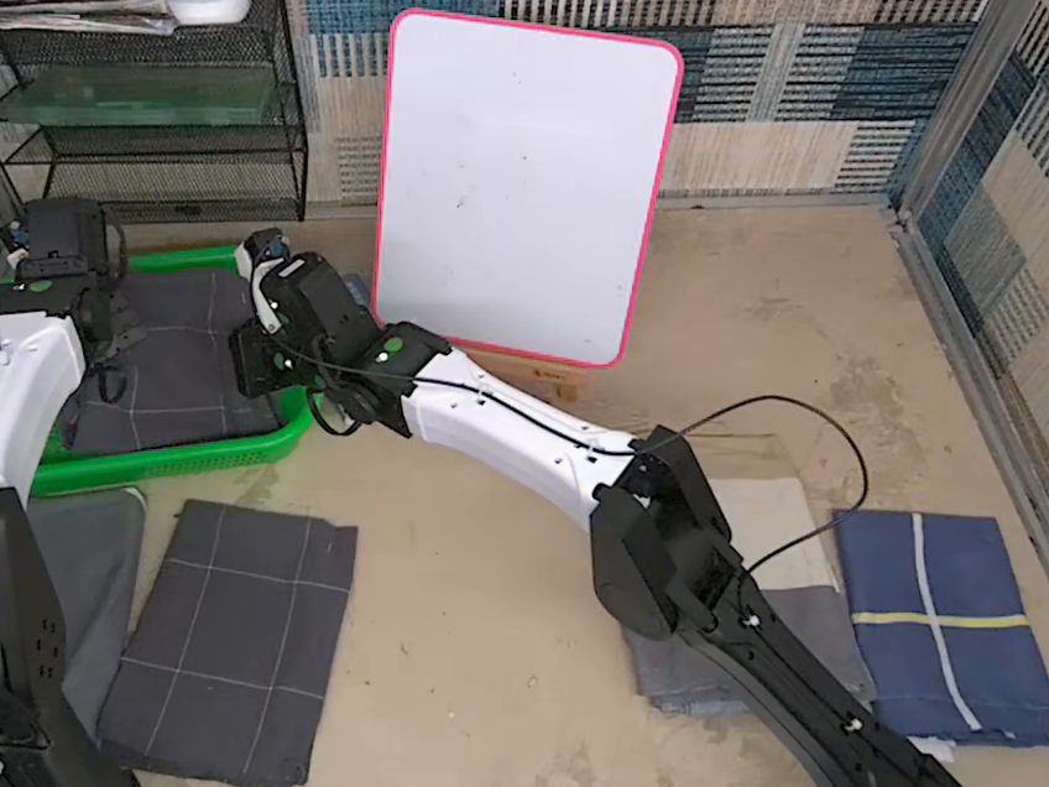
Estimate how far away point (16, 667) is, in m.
0.472
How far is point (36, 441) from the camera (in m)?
0.575
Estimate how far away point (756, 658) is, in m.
0.649
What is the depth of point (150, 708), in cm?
82.7
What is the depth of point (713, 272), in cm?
117.1
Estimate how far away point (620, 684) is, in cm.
84.8
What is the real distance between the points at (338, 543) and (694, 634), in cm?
39.3
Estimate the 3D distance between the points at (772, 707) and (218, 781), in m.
0.460
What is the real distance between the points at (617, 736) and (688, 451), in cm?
33.3
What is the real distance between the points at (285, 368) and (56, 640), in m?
0.347
